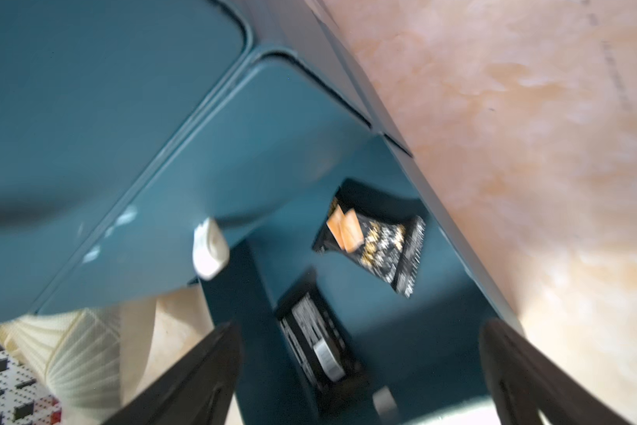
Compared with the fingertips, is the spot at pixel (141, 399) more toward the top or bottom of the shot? bottom
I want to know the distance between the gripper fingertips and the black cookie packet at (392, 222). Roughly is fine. 10 cm
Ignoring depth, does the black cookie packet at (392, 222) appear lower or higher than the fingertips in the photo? higher
